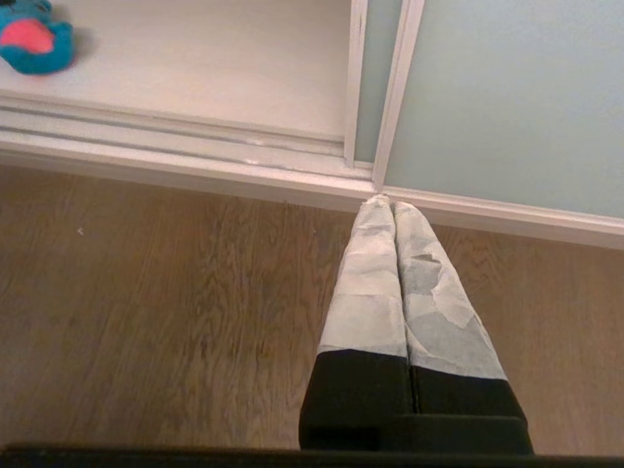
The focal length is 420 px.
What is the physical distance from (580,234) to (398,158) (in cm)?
37.7

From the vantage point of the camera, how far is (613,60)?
39.2 cm

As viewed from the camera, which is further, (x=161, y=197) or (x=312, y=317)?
(x=161, y=197)

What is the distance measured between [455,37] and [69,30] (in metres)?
0.682

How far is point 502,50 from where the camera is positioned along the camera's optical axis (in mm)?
405

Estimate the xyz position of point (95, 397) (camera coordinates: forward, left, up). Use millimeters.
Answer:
(646, 320, -242)

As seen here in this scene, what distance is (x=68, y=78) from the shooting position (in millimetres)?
779

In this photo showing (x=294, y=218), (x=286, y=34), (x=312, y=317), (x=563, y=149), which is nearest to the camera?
(x=563, y=149)

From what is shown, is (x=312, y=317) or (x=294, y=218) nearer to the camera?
(x=312, y=317)

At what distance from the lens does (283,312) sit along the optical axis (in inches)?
27.03

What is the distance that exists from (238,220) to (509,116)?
469mm

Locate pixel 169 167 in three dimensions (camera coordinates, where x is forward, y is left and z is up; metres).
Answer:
(0.732, 0.239, 0.113)

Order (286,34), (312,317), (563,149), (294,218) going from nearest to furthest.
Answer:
(563,149) < (312,317) < (294,218) < (286,34)

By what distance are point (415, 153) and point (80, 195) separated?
58.9 cm

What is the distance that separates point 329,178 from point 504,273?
0.347m

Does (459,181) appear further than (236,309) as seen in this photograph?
No

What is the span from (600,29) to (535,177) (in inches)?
9.78

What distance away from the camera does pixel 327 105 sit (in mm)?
750

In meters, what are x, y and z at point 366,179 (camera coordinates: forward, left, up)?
(0.702, -0.093, 0.093)

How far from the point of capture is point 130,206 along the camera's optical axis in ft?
2.517

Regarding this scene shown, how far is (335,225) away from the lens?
74.5 cm

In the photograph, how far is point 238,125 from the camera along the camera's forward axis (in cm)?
74.0

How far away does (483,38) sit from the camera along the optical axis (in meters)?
0.398
